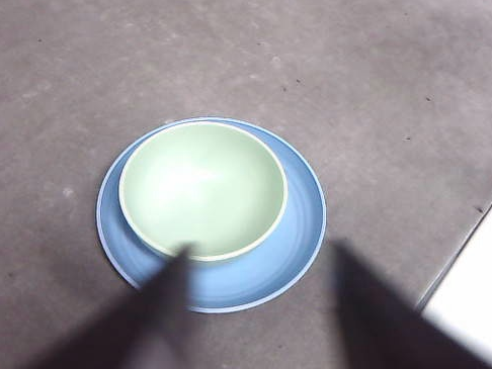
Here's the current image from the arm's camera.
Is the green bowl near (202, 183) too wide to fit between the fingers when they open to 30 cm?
no
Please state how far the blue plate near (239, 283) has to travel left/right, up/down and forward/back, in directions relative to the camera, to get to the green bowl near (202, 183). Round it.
4 cm to the left / 8 cm up / 6 cm forward
